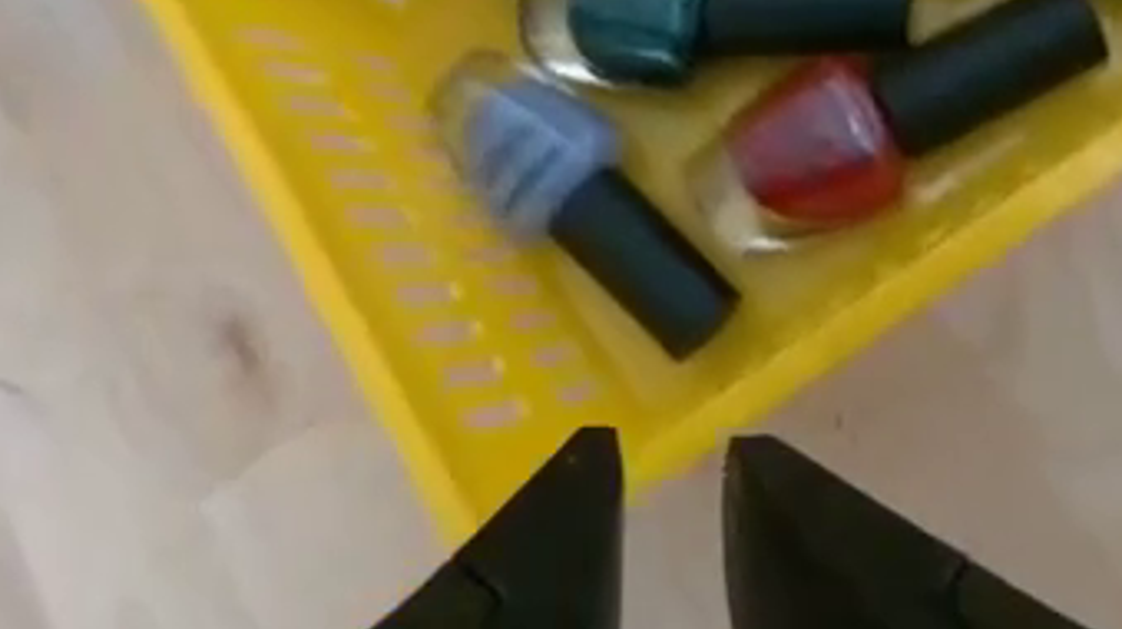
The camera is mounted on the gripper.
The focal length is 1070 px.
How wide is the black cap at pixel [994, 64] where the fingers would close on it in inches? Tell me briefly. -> 0.6 in
